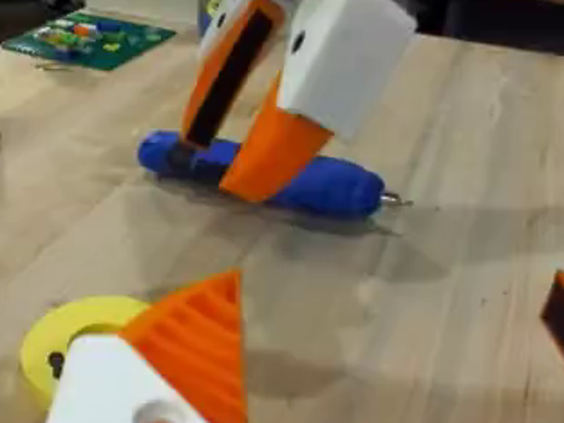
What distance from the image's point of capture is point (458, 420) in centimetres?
36.8

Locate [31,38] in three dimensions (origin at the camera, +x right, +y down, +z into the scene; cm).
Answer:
(-32.8, -22.5, 86.2)

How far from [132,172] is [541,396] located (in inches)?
14.76

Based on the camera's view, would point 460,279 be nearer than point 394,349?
No

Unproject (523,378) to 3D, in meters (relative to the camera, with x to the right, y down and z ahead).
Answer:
(0.145, 0.101, 0.400)

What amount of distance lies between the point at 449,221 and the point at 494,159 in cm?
13.3

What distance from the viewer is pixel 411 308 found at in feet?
1.468

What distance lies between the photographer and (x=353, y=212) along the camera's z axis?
518 millimetres

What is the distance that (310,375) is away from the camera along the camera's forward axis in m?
0.388

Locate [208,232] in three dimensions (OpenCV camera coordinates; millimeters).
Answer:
(-57, 16, 511)

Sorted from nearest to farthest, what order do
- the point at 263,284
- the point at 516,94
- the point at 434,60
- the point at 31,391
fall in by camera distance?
1. the point at 31,391
2. the point at 263,284
3. the point at 516,94
4. the point at 434,60

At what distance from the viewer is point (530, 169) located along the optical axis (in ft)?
2.076

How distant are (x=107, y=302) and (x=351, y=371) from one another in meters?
0.158

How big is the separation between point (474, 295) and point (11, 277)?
0.324m

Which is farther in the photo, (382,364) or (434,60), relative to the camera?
(434,60)

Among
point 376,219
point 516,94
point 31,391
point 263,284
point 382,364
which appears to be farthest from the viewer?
point 516,94

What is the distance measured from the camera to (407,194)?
0.579m

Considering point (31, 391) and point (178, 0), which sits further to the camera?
point (178, 0)

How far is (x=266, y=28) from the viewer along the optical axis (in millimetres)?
368

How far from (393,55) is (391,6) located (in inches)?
0.72

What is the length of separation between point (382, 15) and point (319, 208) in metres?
0.273

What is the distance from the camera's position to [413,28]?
0.876 ft

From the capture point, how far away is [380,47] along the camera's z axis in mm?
266
